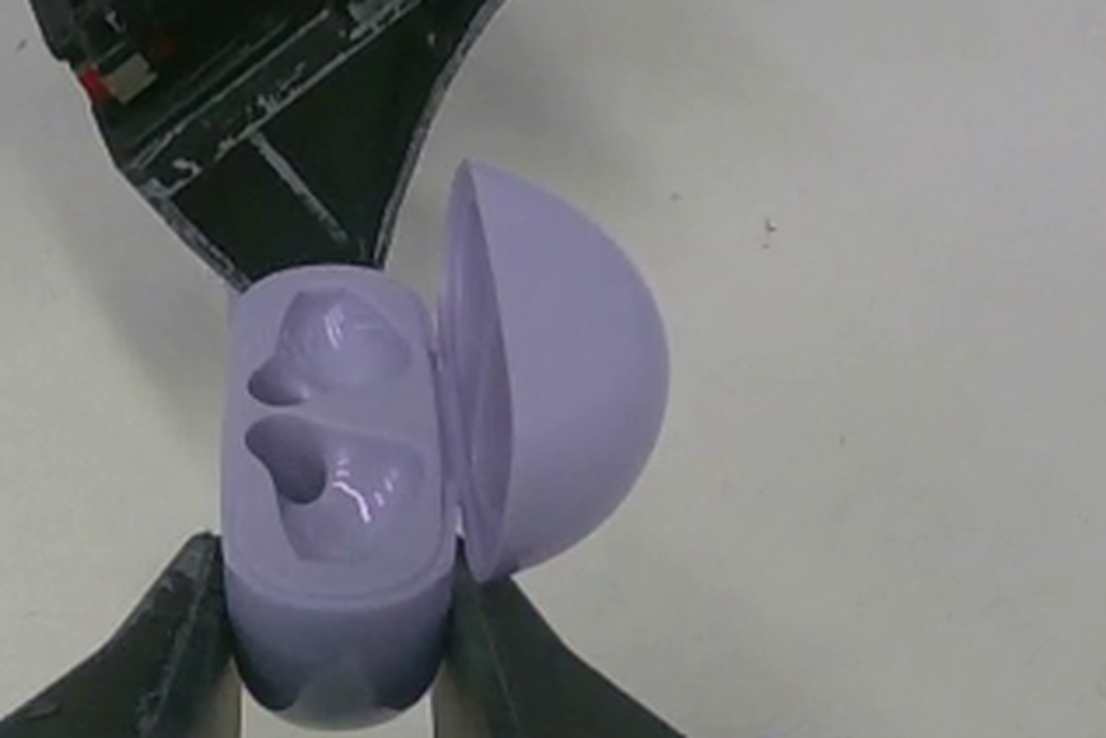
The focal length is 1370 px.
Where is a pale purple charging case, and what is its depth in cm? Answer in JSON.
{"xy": [393, 435], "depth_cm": 12.2}
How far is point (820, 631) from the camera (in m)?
0.315
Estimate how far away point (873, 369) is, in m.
0.361
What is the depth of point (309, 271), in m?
0.138
